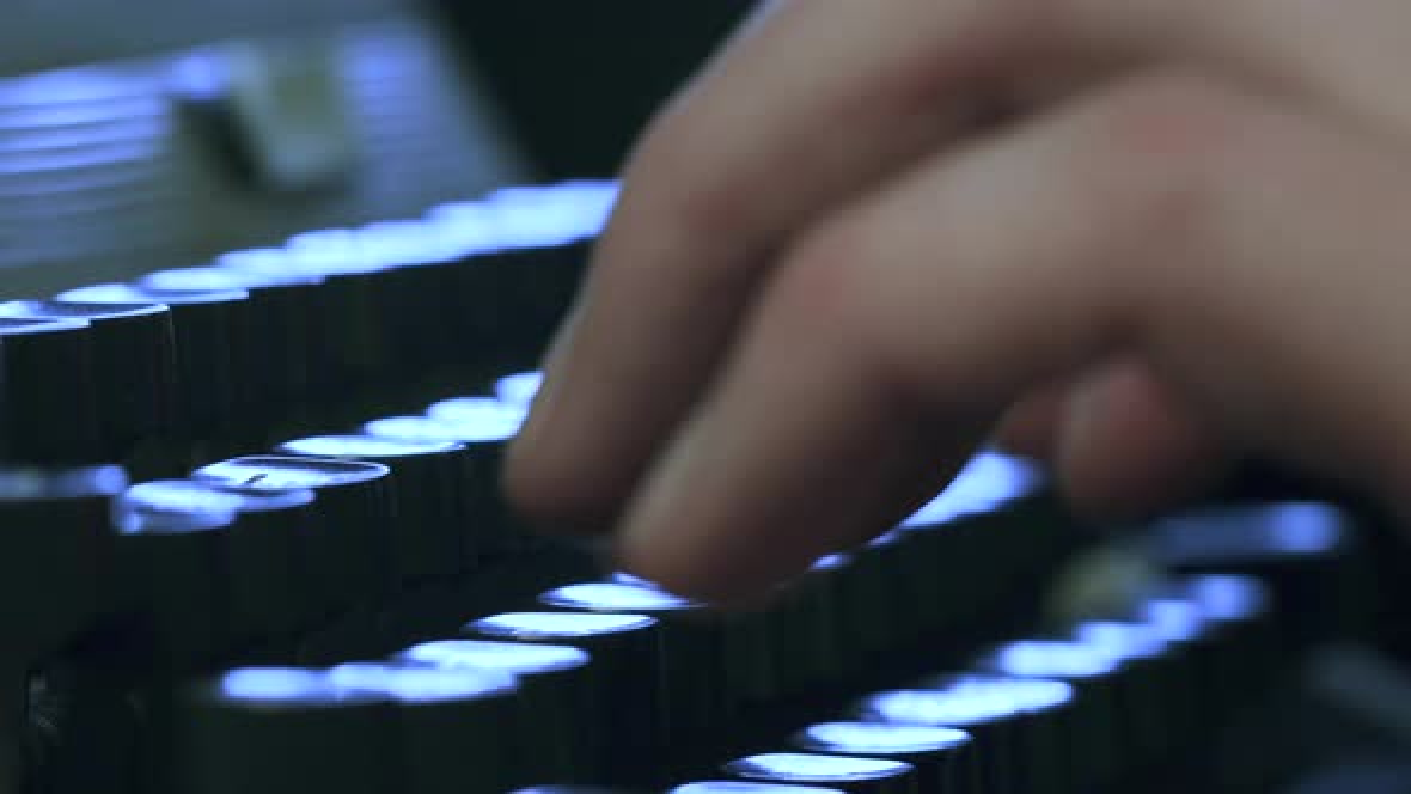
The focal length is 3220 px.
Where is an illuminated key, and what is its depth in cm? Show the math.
Pixel: (336, 520)
Opposite edges: (237, 457), (395, 577)
Size in pixels = sqrt((395 - 237)**2 + (577 - 457)**2) = 198 px
Physical size ~ 1.4 cm
Depth = focal length * physical size / size in pixels = 3220 * 1.4 / 198 = 22.8 cm
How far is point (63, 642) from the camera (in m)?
0.212
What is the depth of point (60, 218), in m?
0.298
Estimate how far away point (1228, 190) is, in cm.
19.8
